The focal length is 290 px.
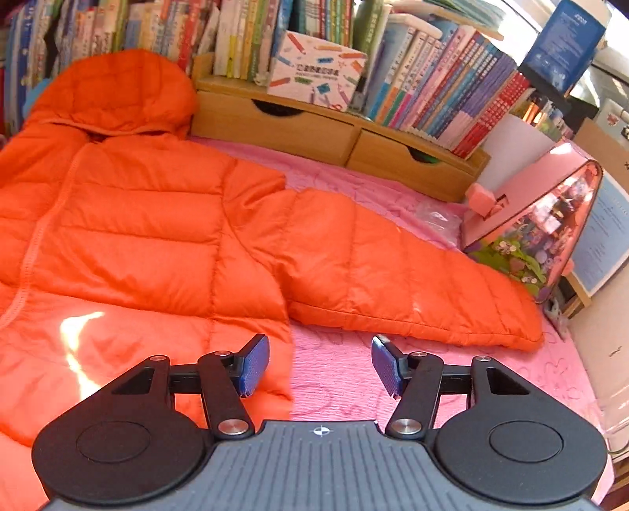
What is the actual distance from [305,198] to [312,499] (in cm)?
25.8

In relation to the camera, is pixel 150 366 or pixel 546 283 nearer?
pixel 150 366

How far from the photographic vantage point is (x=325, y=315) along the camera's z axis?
21.9 centimetres

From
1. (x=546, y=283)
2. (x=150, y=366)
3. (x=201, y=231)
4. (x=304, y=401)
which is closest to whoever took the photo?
(x=150, y=366)

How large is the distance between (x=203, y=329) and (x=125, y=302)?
0.055 meters

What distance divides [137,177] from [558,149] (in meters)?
0.531

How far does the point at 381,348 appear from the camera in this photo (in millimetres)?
114

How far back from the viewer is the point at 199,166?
0.842ft

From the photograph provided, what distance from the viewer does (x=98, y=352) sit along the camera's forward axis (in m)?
0.124

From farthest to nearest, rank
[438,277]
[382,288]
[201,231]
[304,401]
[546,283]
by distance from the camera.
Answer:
[546,283], [438,277], [382,288], [201,231], [304,401]

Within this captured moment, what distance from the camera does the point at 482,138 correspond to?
0.433 meters

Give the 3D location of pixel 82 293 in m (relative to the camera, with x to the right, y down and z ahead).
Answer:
(-0.153, 0.014, 0.143)

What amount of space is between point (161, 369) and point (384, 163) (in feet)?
1.390

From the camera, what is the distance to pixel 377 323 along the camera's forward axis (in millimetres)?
229

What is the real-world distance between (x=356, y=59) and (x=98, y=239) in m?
0.362

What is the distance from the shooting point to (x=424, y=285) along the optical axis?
0.269 metres

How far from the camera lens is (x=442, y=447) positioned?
4.8 cm

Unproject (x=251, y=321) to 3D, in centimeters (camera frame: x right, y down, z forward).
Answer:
(-4.4, 3.2, 18.0)

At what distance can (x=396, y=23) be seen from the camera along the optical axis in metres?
0.304

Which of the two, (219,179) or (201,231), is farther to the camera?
(219,179)

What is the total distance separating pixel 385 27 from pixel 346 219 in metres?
0.326

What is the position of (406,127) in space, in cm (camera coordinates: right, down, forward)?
(13.7, -22.9, 41.7)

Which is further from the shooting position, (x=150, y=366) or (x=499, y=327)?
(x=499, y=327)
